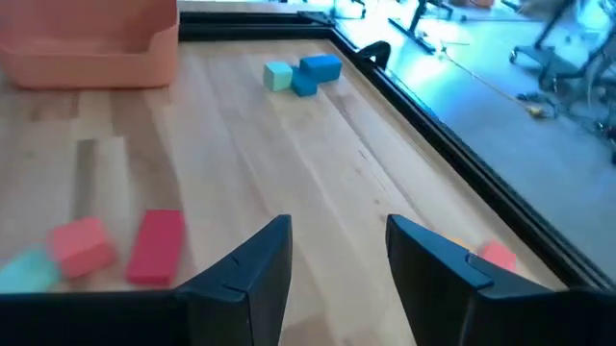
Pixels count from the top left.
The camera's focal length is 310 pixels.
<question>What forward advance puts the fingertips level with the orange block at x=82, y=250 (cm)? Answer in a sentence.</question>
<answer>The forward offset of the orange block at x=82, y=250 from the gripper's fingertips along the gripper's axis is 8.8 centimetres.</answer>
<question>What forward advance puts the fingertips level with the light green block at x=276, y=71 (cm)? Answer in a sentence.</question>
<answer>The forward offset of the light green block at x=276, y=71 from the gripper's fingertips along the gripper's axis is 36.1 centimetres.</answer>
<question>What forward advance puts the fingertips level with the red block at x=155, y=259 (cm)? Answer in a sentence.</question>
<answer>The forward offset of the red block at x=155, y=259 from the gripper's fingertips along the gripper's axis is 10.2 centimetres.</answer>
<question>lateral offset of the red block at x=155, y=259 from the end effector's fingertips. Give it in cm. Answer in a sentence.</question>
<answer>To line the gripper up with the red block at x=155, y=259, it needs to move 13.1 centimetres left.</answer>
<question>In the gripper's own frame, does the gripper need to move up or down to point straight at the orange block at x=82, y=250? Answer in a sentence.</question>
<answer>In the gripper's frame, pointing straight at the orange block at x=82, y=250 requires the gripper to move down.</answer>
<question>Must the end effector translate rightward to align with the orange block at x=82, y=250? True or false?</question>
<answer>False.</answer>
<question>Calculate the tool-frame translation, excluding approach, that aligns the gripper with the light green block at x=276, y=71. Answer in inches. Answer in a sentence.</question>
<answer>In the tool frame, pointing the fingers straight at the light green block at x=276, y=71 calls for a shift of 2.5 inches left and 1.5 inches up.</answer>
